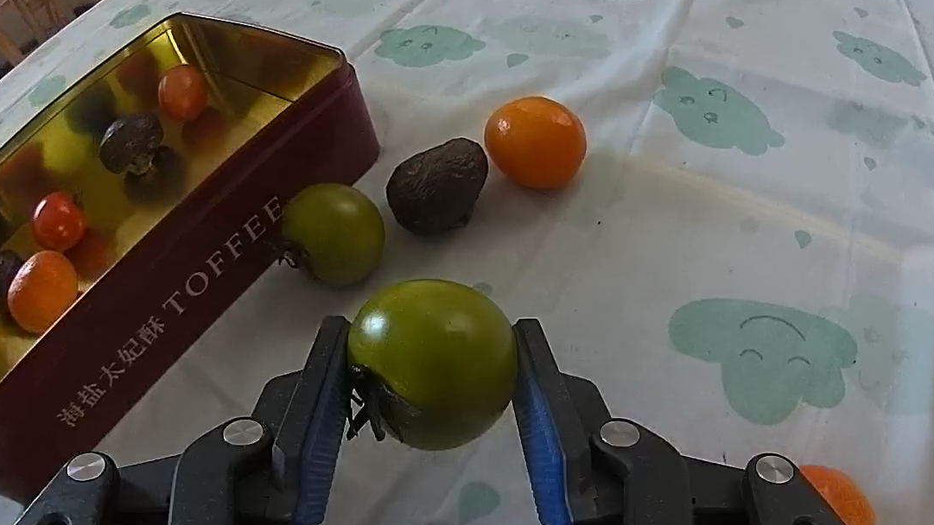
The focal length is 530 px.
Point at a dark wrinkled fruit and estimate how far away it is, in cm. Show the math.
Location: (433, 191)
Edges: (391, 209), (487, 170)
Apparent size = √((487 − 391)² + (209 − 170)²) = 104 px
True size ≈ 3.7 cm
Distance = focal length × true size / apparent size = 530 × 3.7 / 104 = 18.9 cm
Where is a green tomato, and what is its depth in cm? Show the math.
Location: (433, 351)
Edges: (357, 382), (514, 343)
Apparent size = √((514 − 357)² + (382 − 343)²) = 162 px
True size ≈ 3.3 cm
Distance = focal length × true size / apparent size = 530 × 3.3 / 162 = 10.8 cm
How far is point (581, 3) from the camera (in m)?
0.304
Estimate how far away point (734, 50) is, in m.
0.249
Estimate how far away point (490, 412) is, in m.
0.103
